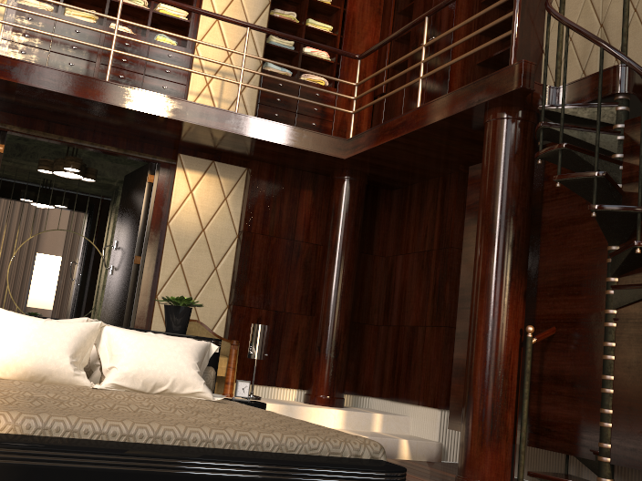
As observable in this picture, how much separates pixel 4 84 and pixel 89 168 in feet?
5.80

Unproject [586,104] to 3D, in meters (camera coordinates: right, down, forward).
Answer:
(1.47, -0.75, 4.43)

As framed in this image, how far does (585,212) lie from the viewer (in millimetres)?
4492

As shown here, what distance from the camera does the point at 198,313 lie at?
654cm

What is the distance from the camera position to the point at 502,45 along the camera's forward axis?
652cm

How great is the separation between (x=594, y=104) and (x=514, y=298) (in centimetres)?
116

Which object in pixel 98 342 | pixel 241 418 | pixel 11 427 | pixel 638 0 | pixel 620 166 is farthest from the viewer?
pixel 638 0

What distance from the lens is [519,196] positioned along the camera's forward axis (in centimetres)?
466

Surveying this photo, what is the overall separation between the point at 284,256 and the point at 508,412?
9.15ft

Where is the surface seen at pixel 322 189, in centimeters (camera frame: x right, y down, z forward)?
(1, -45, 700)

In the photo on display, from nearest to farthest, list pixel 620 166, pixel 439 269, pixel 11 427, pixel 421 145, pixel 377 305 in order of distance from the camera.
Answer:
pixel 11 427
pixel 620 166
pixel 421 145
pixel 439 269
pixel 377 305

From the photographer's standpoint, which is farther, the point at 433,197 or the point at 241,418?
the point at 433,197

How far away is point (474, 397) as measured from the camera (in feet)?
14.8

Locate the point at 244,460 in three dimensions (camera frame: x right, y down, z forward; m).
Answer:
(-0.19, 0.56, 2.09)

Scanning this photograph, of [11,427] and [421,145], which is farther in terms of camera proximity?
[421,145]

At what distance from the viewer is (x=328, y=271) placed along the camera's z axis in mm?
6612

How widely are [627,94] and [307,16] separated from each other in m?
3.98

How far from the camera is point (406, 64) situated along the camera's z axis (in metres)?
7.25

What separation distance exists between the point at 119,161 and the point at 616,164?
199 inches

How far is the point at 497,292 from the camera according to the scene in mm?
4568

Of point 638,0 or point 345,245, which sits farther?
point 345,245

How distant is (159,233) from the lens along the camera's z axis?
6.60 m

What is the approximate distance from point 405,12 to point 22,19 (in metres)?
3.36
